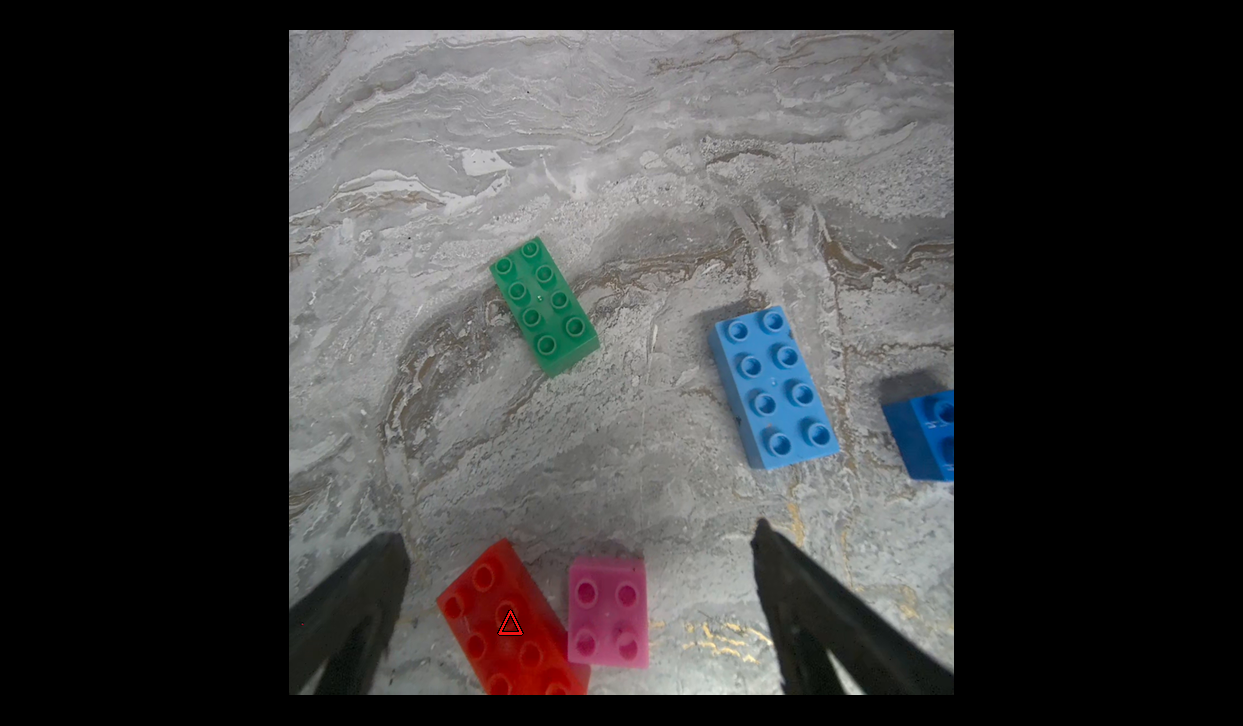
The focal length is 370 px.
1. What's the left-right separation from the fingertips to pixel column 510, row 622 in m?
0.028 left
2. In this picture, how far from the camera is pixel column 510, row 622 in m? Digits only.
0.150
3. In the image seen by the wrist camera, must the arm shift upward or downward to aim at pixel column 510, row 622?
down
